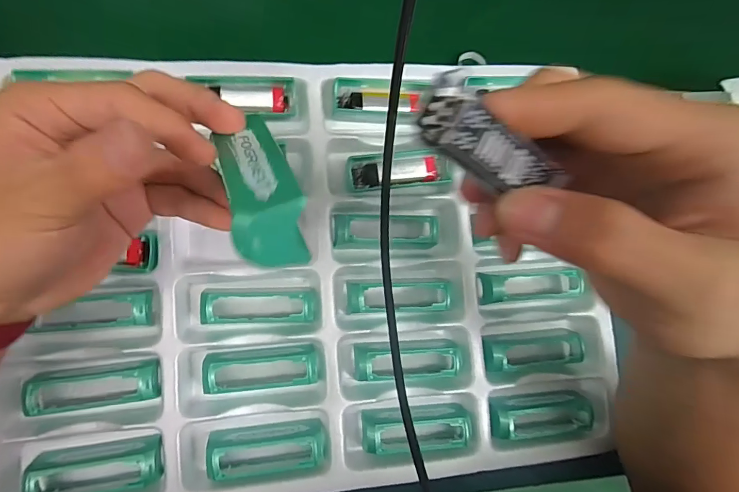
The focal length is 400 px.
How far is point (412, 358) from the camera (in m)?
0.29
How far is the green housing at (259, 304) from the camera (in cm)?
29.4
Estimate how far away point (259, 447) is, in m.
0.27
